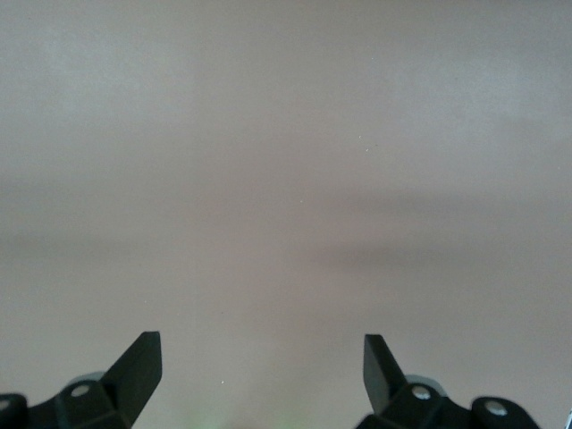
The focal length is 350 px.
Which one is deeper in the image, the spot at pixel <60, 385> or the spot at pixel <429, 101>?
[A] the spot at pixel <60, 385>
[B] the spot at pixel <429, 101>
[A]

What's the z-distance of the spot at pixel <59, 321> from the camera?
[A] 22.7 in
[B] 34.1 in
[A]

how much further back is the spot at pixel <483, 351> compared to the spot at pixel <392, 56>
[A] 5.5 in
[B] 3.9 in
[A]

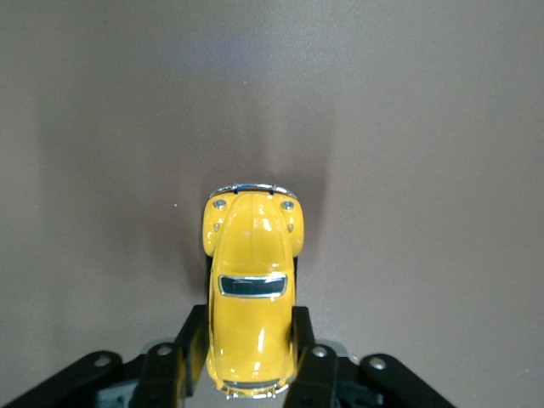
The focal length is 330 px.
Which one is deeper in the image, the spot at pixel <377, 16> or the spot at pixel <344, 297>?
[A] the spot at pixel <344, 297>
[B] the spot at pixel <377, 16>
[A]

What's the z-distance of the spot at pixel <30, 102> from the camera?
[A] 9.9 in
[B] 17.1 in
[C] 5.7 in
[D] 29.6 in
[C]

